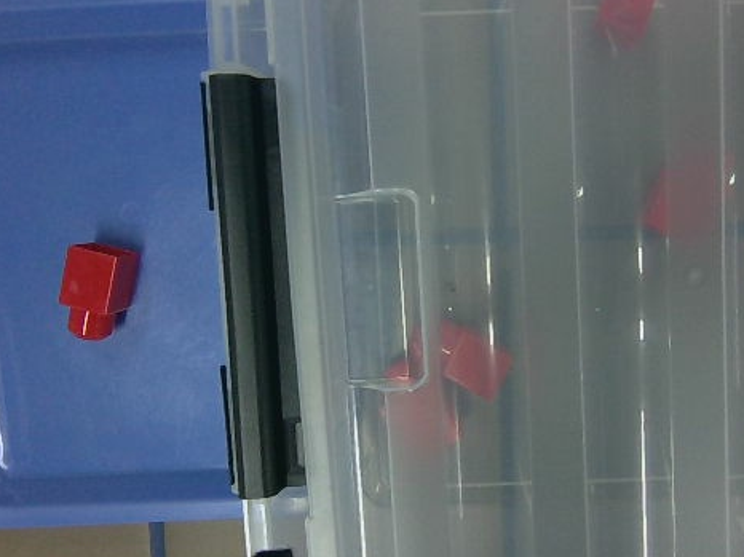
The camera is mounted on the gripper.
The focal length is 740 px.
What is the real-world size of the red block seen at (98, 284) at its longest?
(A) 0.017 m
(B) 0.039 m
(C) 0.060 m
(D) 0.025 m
C
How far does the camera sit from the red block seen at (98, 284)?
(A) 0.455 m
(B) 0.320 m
A
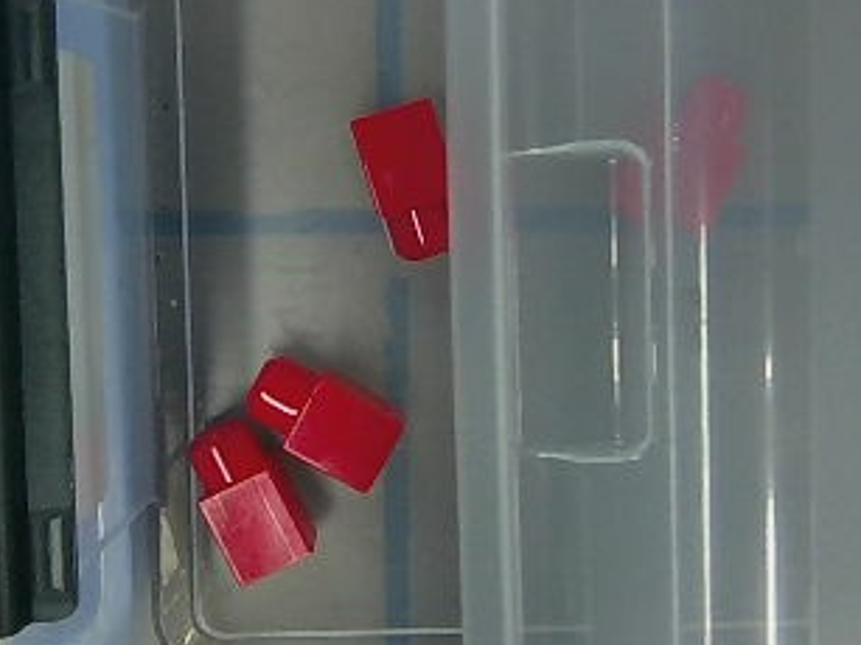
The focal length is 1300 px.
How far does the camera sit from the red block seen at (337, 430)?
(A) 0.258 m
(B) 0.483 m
B
